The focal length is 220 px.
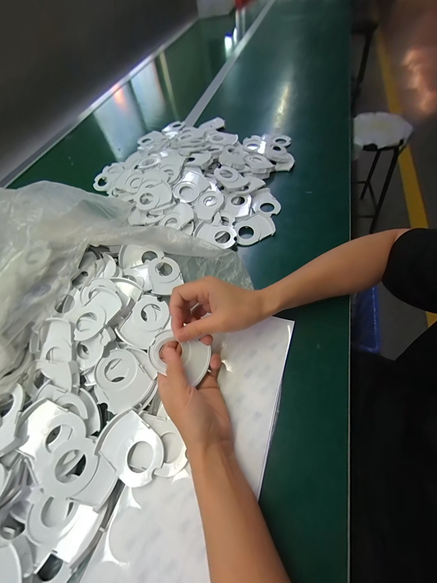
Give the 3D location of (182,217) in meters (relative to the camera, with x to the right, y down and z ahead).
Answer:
(-0.071, -0.146, 0.436)

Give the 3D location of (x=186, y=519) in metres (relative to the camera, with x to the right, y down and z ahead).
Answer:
(-0.034, 0.240, 0.234)

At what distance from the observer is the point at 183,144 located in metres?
0.535

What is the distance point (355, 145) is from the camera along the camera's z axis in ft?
3.483

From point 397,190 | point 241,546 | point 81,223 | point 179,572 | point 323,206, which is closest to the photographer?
point 241,546

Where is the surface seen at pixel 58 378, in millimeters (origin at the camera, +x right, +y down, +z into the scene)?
(-211, 115, 294)

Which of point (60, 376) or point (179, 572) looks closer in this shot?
point (179, 572)

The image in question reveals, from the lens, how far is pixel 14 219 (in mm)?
293

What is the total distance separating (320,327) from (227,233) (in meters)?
0.227

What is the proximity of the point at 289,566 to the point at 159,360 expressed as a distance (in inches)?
9.22

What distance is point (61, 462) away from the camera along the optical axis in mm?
257

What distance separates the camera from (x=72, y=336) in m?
0.302

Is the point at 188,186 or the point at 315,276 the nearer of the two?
the point at 315,276

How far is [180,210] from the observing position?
0.437m

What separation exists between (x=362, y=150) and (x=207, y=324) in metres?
1.303

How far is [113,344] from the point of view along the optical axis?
12.66 inches

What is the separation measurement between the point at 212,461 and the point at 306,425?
0.398 feet

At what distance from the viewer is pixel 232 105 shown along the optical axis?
1042 mm

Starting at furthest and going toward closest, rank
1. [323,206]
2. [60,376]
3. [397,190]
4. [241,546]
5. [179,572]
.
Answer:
1. [397,190]
2. [323,206]
3. [60,376]
4. [179,572]
5. [241,546]

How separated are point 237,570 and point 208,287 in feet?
0.809

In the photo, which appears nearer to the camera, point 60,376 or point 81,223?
point 60,376

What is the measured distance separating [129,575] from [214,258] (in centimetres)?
38.1

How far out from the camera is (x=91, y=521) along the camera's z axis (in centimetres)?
23.4
